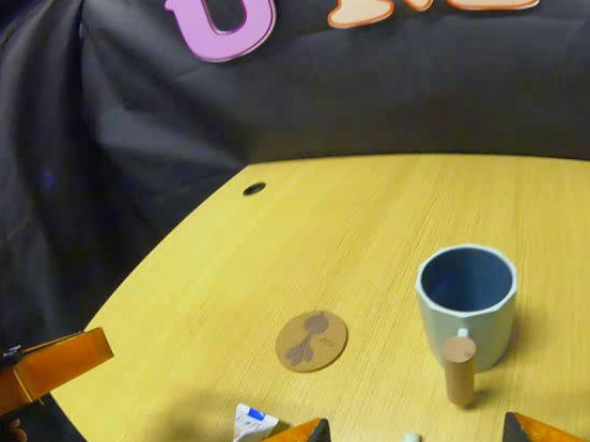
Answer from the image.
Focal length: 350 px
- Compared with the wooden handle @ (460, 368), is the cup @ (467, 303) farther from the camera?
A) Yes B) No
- A
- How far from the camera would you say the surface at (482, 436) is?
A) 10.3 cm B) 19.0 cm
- B
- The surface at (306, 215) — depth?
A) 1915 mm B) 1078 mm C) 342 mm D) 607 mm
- D
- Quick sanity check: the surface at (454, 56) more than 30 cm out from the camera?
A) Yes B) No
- A
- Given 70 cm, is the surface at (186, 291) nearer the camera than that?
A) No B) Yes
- B
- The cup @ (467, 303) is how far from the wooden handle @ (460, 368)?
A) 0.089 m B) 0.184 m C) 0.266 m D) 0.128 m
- D
